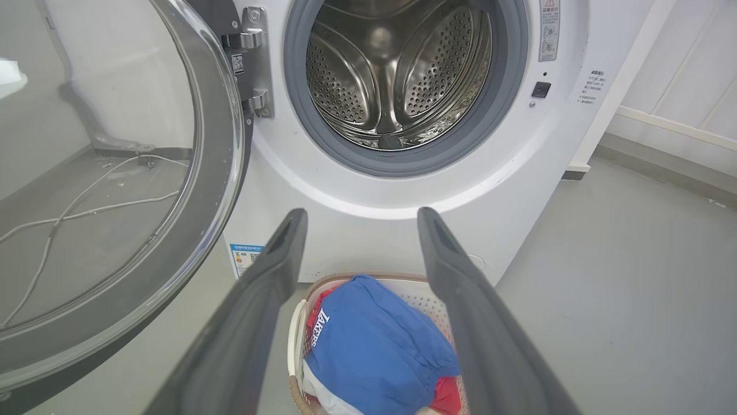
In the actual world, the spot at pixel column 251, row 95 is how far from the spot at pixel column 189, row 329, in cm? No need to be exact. Close to 49 cm.
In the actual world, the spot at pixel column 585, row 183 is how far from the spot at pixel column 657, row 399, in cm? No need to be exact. Close to 91 cm.
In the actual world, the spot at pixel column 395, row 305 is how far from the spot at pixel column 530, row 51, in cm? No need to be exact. Close to 44 cm.
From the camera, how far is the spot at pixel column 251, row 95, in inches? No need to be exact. The spot at pixel column 251, row 95 sits about 15 in away.
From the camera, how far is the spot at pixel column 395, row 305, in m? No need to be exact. Around 0.49 m.
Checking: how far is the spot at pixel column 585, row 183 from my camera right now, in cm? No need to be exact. That's 120 cm.
